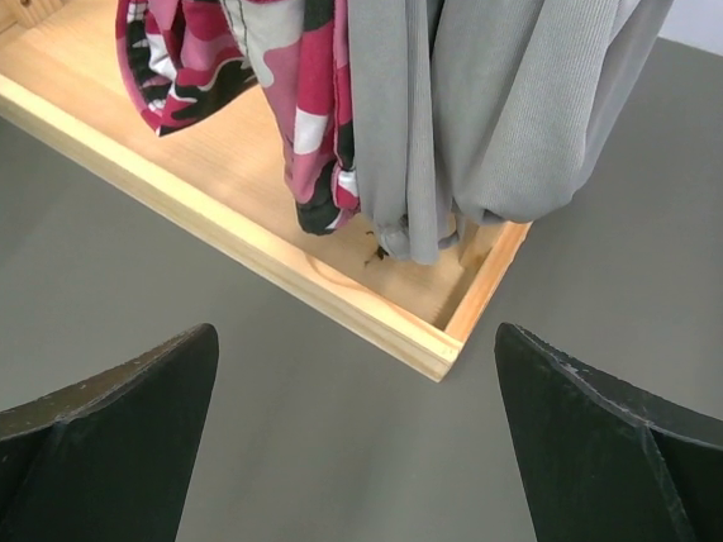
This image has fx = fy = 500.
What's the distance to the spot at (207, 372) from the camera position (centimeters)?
It's about 14.0 cm away.

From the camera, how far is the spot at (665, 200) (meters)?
Roughly 0.453 m.

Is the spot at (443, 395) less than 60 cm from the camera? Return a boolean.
True

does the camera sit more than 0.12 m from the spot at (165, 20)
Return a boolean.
True

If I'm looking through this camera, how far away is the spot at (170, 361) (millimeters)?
Close to 114 mm.

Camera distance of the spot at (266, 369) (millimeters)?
The depth is 369 mm.

